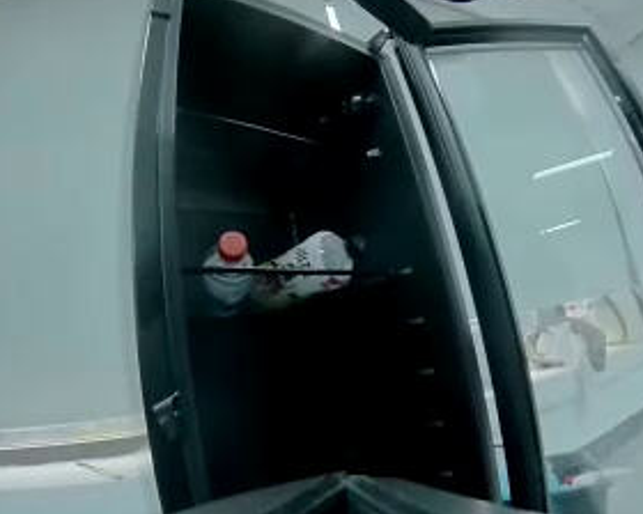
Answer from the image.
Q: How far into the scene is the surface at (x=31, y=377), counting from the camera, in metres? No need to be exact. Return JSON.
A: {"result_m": 0.81}
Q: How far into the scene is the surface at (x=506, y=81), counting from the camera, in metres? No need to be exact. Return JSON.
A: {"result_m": 0.52}
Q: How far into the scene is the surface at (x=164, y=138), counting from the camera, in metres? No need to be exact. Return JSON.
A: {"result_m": 0.28}
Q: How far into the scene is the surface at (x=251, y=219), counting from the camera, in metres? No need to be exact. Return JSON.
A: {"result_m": 0.69}
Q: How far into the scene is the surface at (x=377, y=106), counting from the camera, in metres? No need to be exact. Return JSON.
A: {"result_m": 0.54}
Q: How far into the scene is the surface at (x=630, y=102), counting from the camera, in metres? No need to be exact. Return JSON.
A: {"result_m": 0.44}
